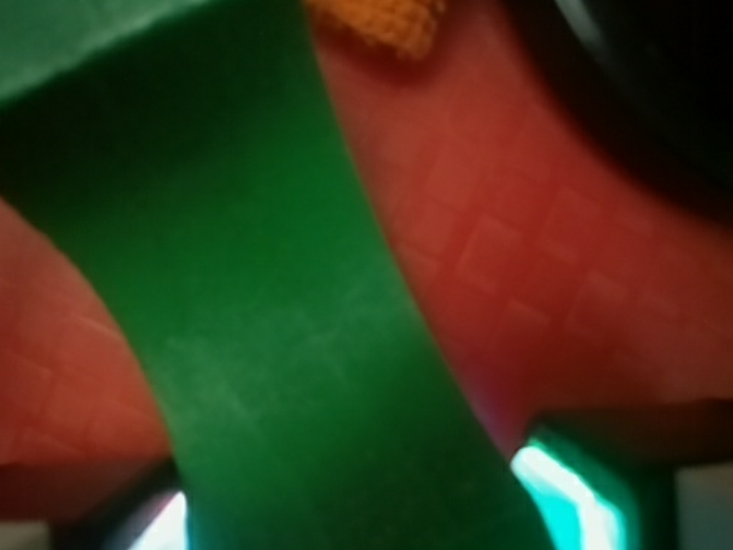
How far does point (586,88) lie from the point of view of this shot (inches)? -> 2.7 in.
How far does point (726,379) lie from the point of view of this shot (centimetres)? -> 6.8 cm.
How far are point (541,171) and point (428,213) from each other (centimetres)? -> 1.6 cm.
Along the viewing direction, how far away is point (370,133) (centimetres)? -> 6.4 cm.
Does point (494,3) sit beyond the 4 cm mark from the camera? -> Yep.
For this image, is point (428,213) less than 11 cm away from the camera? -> Yep.
